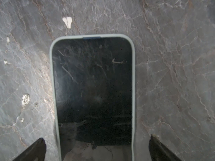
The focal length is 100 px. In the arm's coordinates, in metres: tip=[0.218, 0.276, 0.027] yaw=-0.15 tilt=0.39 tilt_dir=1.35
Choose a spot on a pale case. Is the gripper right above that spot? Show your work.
Pale case: at (54, 79)
Going straight down, the gripper lands at: (95, 139)
Error right in the picture ≈ -0.037 m
Error up in the picture ≈ 0.055 m
Picture right, in the arm's axes = (cos(yaw), sin(yaw)) = (cos(-0.15), sin(-0.15)) = (0.989, -0.149)
Picture up, in the arm's axes = (-sin(yaw), cos(yaw)) = (0.149, 0.989)
Move = error right × picture right + error up × picture up = -0.037 × (0.989, -0.149) + 0.055 × (0.149, 0.989) = (-0.028, 0.060) m
Goal = tip + move = (0.218, 0.276) + (-0.028, 0.060) = (0.190, 0.336) m
Length of the move = √((-0.028)² + 0.060²) = 0.066 m
Lined up (within 0.02 m)? 0.066 ≥ 0.02, so no
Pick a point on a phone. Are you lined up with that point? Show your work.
Phone: at (91, 92)
Going straight down, the gripper lands at: (95, 139)
Error right in the picture ≈ -0.003 m
Error up in the picture ≈ 0.044 m
Picture right, in the arm's axes = (cos(yaw), sin(yaw)) = (cos(-0.15), sin(-0.15)) = (0.989, -0.149)
Picture up, in the arm's axes = (-sin(yaw), cos(yaw)) = (0.149, 0.989)
Move = error right × picture right + error up × picture up = -0.003 × (0.989, -0.149) + 0.044 × (0.149, 0.989) = (0.004, 0.044) m
Goal = tip + move = (0.218, 0.276) + (0.004, 0.044) = (0.222, 0.320) m
Length of the move = √(0.004² + 0.044²) = 0.044 m
Lined up (within 0.02 m)? 0.044 ≥ 0.02, so no
